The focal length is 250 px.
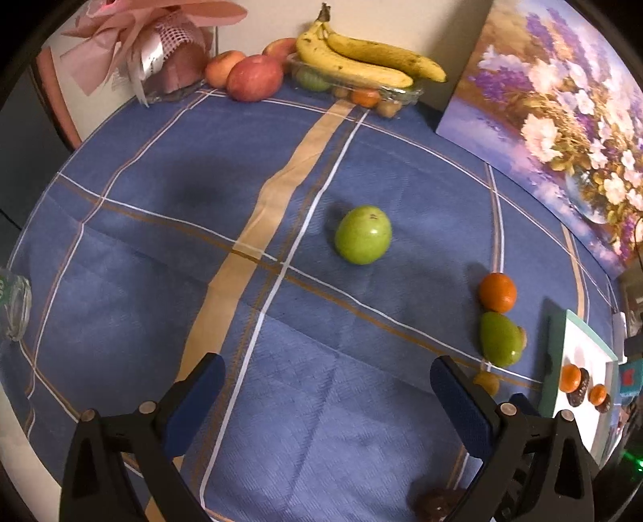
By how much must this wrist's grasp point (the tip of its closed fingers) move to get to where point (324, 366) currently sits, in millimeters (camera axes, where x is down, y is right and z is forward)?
(23, 0, 31)

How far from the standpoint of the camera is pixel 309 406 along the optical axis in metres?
0.150

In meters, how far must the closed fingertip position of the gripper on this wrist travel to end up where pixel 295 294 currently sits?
0.056

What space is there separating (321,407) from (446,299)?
0.437ft

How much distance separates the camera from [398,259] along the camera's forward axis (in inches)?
7.79

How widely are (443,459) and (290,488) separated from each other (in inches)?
4.82

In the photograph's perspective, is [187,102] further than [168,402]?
Yes

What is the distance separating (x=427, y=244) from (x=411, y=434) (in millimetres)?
161

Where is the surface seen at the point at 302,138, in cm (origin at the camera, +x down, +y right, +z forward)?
(-15.5, -2.4, 23.4)

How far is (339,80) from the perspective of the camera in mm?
241

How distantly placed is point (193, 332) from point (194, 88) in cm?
37.5

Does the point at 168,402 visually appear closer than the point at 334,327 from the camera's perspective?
Yes

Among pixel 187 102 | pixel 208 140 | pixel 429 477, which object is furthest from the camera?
pixel 187 102

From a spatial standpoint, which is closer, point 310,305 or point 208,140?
point 310,305

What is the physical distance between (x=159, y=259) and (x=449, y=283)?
0.246 metres

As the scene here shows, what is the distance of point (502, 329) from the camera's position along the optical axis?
16.1 centimetres

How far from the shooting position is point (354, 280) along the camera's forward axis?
0.609ft

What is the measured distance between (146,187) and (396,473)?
13.37 inches

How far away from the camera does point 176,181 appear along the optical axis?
0.196m

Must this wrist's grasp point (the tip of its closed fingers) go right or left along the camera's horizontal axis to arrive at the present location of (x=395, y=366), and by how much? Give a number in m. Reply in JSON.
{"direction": "right", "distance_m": 0.052}

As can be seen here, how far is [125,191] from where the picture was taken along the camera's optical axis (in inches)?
7.28

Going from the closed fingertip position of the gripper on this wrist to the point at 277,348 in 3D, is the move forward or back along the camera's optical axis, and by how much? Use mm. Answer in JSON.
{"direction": "forward", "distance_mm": 30}

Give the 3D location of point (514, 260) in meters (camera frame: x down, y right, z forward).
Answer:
(-0.024, 0.216, 0.220)

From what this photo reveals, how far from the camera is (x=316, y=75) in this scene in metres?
0.243

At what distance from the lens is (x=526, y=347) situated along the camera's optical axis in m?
0.188

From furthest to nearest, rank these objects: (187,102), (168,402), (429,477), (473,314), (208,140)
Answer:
(187,102)
(208,140)
(473,314)
(429,477)
(168,402)

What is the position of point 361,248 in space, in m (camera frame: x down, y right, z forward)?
(-0.022, 0.024, 0.161)
